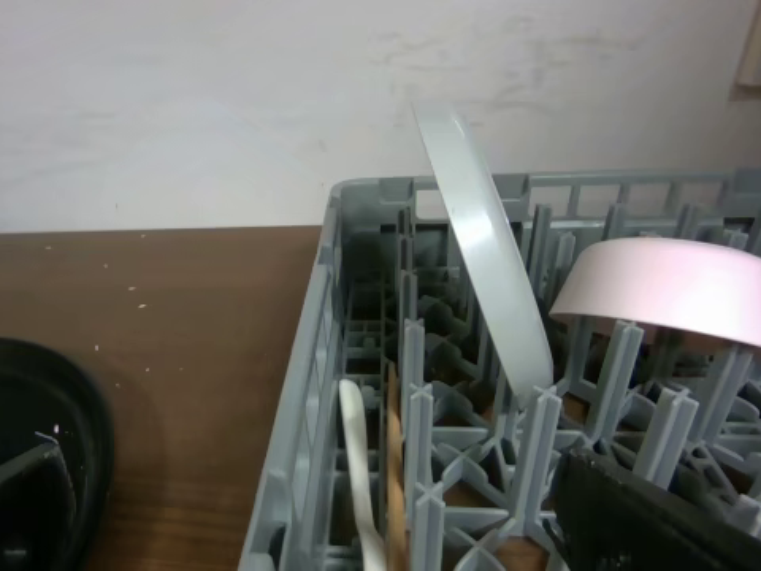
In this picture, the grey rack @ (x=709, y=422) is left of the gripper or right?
right

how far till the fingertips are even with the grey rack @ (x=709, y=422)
15.1 cm

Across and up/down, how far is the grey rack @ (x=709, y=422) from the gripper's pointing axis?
21.5 cm right, 11.3 cm down

